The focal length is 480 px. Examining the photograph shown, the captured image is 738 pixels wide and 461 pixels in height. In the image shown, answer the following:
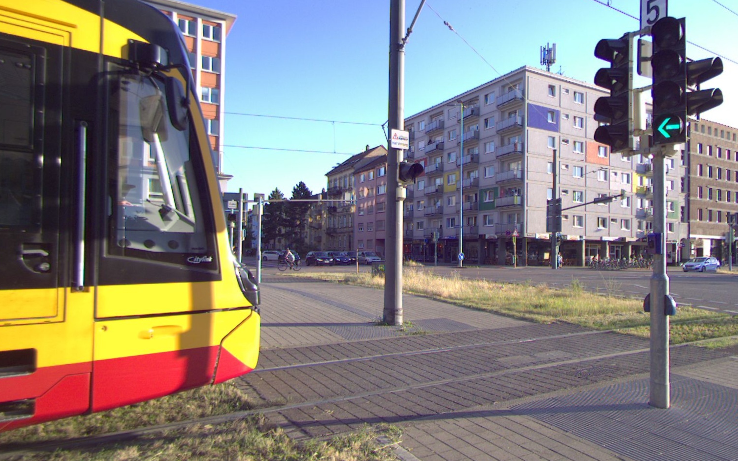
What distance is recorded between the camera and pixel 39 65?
335cm

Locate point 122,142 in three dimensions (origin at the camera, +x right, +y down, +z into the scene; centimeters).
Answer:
(-271, -93, 552)

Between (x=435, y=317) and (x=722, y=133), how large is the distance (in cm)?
8308

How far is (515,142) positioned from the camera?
2028 inches

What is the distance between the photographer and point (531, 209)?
51.9 meters

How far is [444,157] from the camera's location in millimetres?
64270

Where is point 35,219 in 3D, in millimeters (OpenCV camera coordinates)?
(-2171, -66, 3292)

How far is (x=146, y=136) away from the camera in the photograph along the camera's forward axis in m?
5.57

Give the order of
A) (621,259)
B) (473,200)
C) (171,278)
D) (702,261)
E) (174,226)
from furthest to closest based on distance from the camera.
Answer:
1. (473,200)
2. (621,259)
3. (702,261)
4. (174,226)
5. (171,278)

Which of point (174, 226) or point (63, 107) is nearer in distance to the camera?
point (63, 107)

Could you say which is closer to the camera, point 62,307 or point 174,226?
point 62,307

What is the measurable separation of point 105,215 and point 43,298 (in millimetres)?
645

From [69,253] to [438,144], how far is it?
63.6 meters

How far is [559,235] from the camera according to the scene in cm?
5750

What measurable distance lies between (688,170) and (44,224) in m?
79.0

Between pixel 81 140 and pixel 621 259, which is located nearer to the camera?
pixel 81 140

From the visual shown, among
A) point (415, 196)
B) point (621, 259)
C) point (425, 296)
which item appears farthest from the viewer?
point (415, 196)

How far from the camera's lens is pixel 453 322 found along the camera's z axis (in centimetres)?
897

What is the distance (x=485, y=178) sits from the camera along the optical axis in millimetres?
56642

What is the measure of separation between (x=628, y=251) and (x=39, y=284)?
214 ft

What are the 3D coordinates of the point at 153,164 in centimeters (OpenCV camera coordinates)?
(-241, -70, 558)

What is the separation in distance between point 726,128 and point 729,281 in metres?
65.7

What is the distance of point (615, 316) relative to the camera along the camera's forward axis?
10.1m
